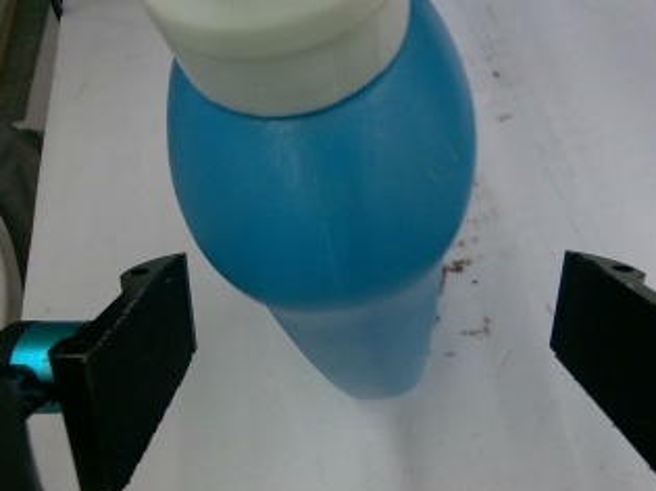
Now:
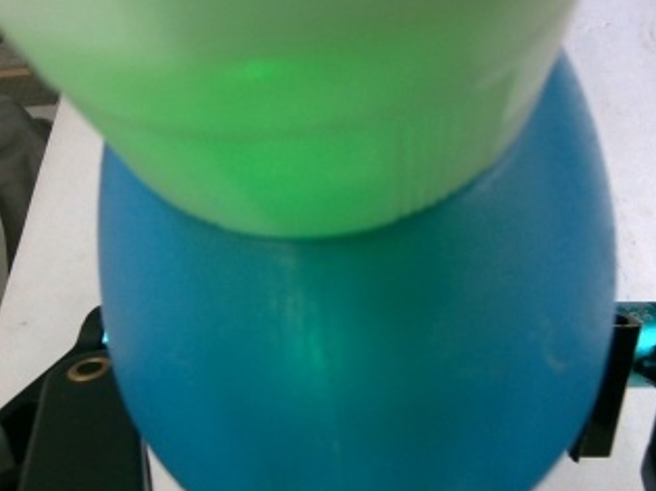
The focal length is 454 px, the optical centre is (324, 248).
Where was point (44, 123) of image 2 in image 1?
[32, 133]
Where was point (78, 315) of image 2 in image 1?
[95, 296]
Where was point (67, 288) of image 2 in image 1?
[82, 274]
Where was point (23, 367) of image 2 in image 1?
hidden
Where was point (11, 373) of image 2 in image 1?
hidden
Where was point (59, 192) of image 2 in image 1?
[60, 191]
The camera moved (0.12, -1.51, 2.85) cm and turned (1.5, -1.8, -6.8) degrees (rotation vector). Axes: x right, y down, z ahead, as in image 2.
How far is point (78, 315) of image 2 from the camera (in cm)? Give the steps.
Match in image 1: (95, 296)
Lens distortion: small
With the camera's turn undone = (95, 296) rotated by (-1.5, 1.8, 6.8) degrees = (107, 281)
Parallax in y = 281 - 315 = -34 px
Pixels from centre = 281 - 248 = 33 px
Depth = (focal length * move down - pixels from centre * move ahead) / parallax = (454 * (-1.51) - 33 * 2.85) / (-34) = (-685.54 - 94.05) / (-34) = -779.59 / (-34) = 22.9 cm
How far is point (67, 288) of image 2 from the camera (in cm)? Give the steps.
Match in image 1: (82, 274)
Lens distortion: small
With the camera's turn undone = (82, 274) rotated by (-1.5, 1.8, 6.8) degrees = (98, 258)
Parallax in x = 98 - 67 = 31 px
Pixels from centre = 98 - 324 = -226 px
Depth = (focal length * move right - pixels from centre * move ahead) / parallax = (454 * 0.12 - (-226) * 2.85) / 31 = (54.48 - (-644.1)) / 31 = 698.58 / 31 = 22.5 cm
